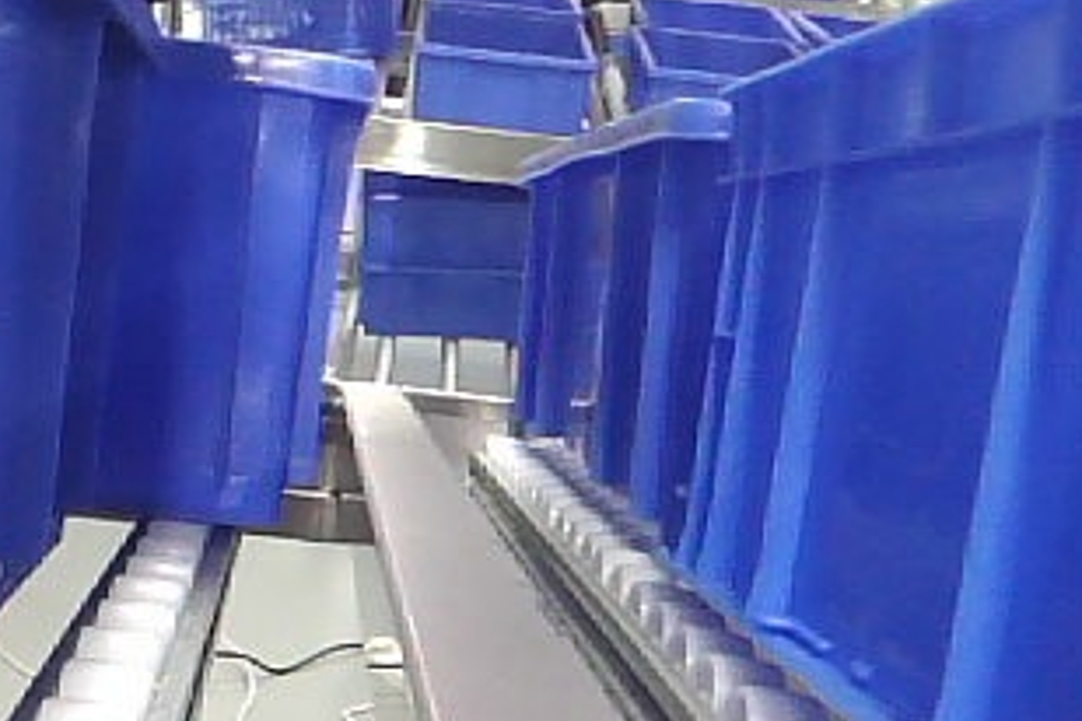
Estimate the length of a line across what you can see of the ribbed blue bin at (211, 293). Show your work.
True span ≈ 17.5 cm
Edges: (179, 517), (246, 49)
Span in pixels = √((246 - 179)² + (517 - 49)²) = 473 px
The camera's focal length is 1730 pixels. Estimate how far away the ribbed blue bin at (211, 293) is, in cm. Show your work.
Depth = focal length · true span / span in pixels = 1730 · 17.5 / 473 = 64.0 cm
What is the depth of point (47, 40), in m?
0.378
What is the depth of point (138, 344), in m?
0.615
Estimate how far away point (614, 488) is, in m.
0.675
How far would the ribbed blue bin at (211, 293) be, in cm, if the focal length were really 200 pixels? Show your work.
Depth = focal length · true span / span in pixels = 200 · 17.5 / 473 = 7.4 cm
